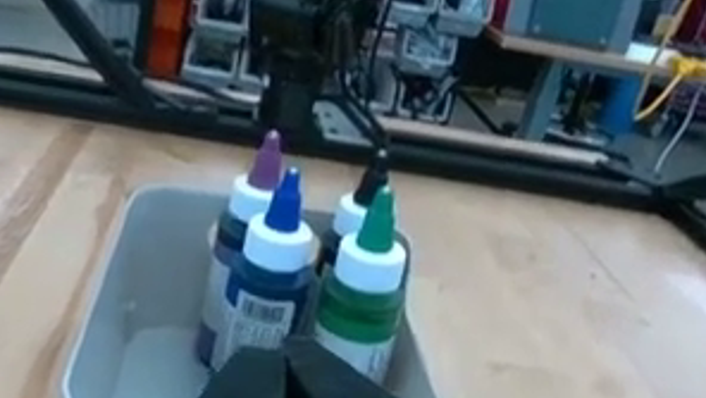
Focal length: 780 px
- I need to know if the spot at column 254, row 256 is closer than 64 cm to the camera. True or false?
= true
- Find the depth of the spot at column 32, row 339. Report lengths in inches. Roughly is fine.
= 14
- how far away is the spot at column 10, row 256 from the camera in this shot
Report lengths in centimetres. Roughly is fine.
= 43
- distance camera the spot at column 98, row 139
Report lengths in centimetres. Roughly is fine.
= 64
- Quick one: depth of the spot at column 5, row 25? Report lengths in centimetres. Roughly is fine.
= 346
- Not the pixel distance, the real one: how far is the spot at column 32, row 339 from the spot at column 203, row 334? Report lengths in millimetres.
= 87
